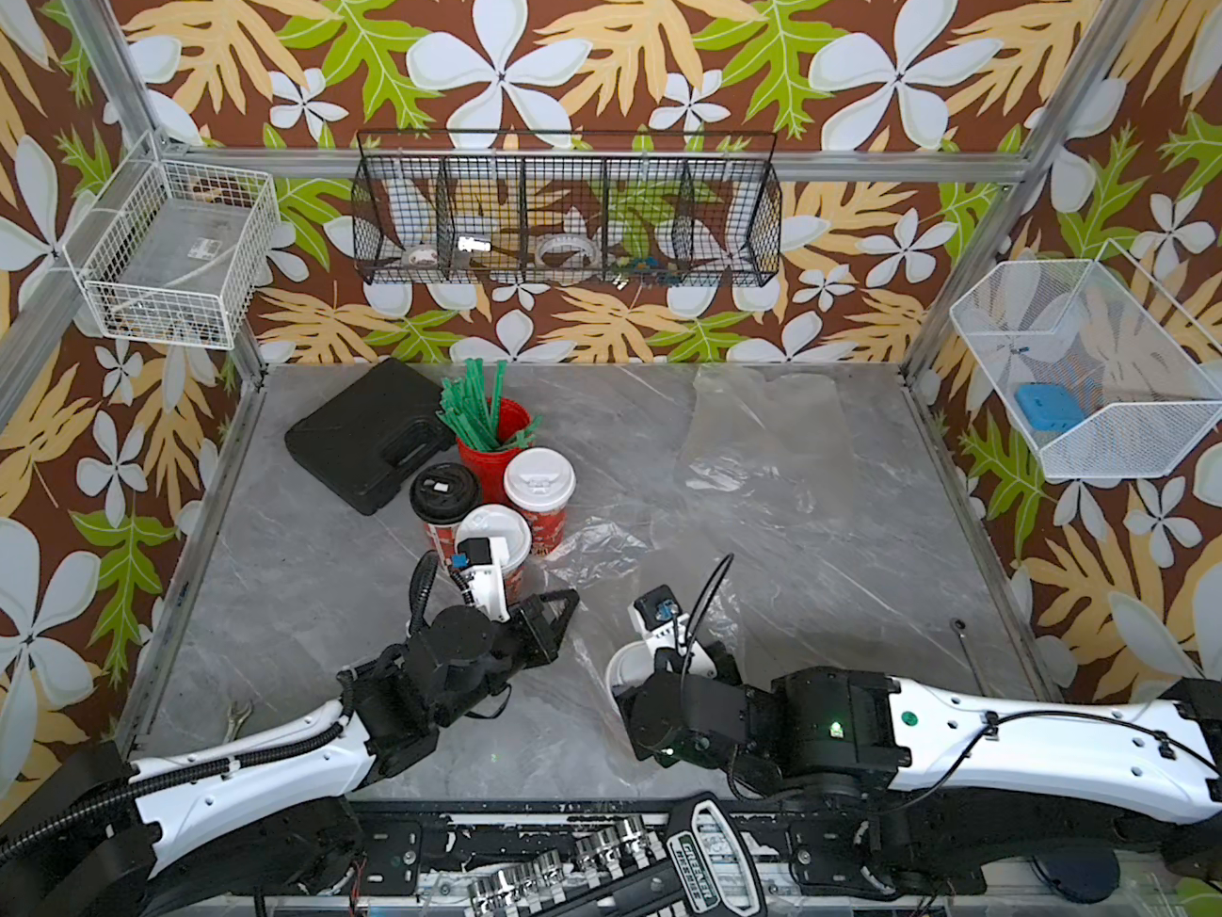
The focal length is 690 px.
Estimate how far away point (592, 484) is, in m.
1.077
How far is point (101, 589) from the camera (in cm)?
84.5
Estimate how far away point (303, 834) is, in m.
0.615
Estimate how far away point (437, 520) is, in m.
0.840
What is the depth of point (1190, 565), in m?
0.716
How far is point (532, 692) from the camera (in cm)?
87.7
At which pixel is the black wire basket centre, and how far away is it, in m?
(480, 205), 1.011 m
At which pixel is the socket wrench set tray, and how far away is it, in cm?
(707, 862), 74.2 cm
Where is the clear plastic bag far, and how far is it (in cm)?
(755, 441), 108.6 cm
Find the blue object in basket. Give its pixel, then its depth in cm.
(1049, 404), 82.2 cm
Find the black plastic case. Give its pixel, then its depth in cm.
(361, 442), 106.0 cm
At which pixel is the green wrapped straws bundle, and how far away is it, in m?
(467, 407), 0.949 m
